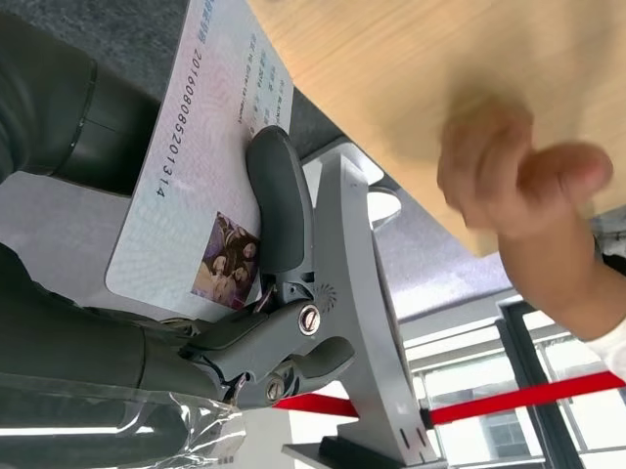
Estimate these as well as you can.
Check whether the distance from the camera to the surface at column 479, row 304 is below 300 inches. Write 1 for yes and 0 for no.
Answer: 1
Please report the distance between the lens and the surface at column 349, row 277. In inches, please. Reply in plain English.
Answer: The surface at column 349, row 277 has a depth from the camera of 51.0 inches.
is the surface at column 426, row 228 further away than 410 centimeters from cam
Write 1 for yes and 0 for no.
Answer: 0
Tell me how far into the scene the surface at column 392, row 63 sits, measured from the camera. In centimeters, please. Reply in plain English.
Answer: The surface at column 392, row 63 appears at a camera distance of 27.3 centimeters.
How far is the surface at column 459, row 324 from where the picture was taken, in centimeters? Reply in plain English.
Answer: The surface at column 459, row 324 sits 339.6 centimeters from the camera.
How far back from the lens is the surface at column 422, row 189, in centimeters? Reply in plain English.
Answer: The surface at column 422, row 189 has a depth from the camera of 40.3 centimeters.
